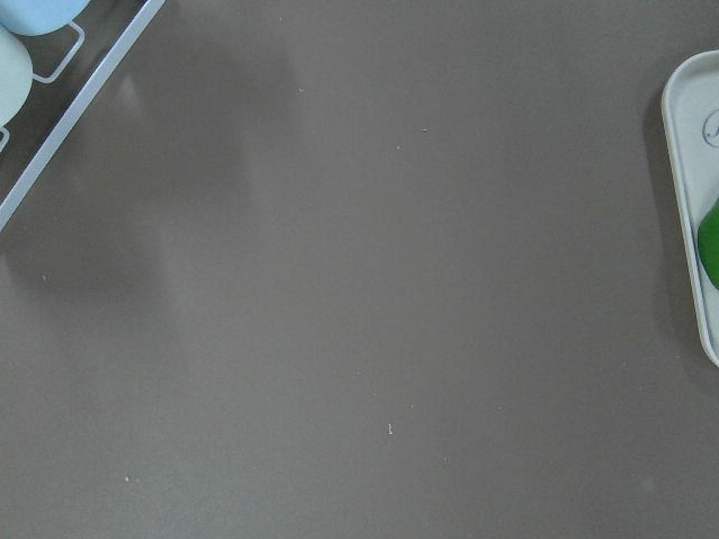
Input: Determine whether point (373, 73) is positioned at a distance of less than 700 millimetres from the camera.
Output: Yes.
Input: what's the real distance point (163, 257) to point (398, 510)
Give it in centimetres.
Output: 24.1 centimetres.
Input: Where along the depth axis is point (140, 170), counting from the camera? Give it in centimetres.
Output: 36.9 centimetres.
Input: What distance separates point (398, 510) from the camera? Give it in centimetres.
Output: 36.1 centimetres.
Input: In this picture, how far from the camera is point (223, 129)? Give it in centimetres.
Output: 36.8 centimetres.
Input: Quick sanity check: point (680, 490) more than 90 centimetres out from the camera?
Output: No.
